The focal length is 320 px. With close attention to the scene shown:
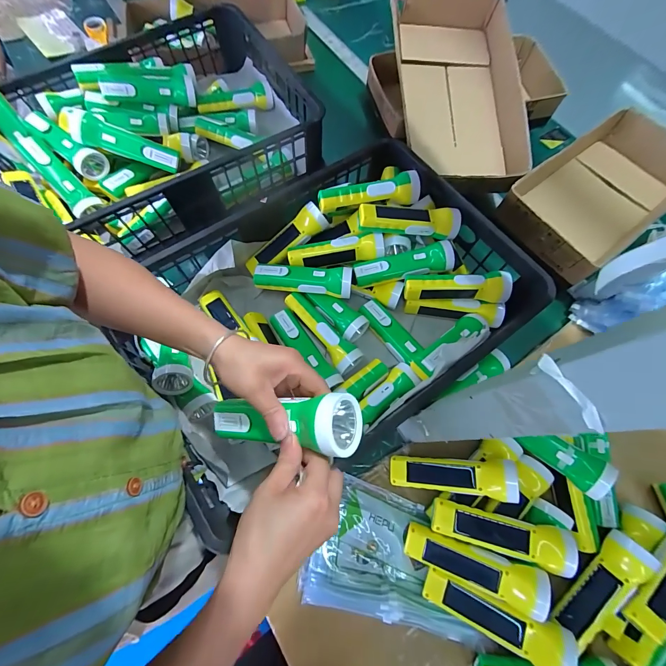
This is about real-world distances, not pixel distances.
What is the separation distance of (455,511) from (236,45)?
3.363 feet

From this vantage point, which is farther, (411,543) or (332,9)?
(332,9)

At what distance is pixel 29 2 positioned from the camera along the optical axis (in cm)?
96.2

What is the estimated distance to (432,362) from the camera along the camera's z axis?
0.462m

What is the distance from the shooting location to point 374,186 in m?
0.530

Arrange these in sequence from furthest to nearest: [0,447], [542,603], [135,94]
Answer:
[135,94] > [542,603] > [0,447]

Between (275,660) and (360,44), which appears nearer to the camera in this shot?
(275,660)

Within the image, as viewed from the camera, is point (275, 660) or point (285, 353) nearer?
point (285, 353)

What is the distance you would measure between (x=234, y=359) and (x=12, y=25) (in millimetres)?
1339

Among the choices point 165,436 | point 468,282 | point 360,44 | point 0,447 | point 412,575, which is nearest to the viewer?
point 0,447

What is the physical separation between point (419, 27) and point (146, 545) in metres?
1.033

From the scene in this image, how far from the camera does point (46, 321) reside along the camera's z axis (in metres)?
0.216

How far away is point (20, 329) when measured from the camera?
0.200m

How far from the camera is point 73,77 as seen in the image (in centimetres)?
63.2

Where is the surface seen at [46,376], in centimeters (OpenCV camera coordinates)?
(-17.8, 2.7, 20.0)

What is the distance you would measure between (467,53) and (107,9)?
1024 millimetres

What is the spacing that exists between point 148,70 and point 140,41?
85 mm

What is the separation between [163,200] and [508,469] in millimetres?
694

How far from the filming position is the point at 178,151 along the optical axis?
2.054ft

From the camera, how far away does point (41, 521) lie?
174 mm

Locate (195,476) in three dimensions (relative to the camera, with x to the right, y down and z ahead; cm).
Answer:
(-17.3, 18.1, 40.6)

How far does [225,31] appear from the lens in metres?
0.726

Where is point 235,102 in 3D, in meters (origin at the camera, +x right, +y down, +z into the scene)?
(-0.216, -0.510, 0.712)
